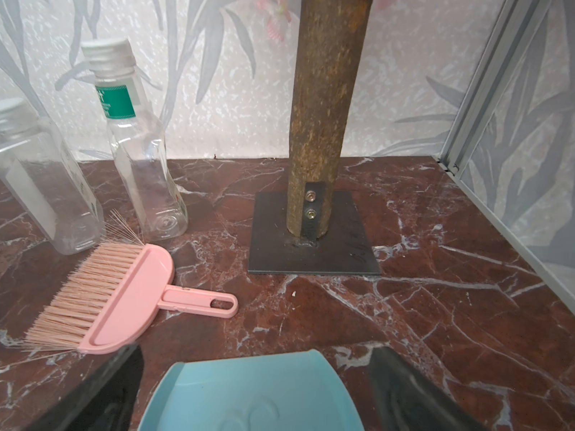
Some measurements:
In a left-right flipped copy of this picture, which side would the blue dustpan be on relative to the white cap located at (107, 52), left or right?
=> left
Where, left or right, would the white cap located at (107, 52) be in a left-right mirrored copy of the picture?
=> right
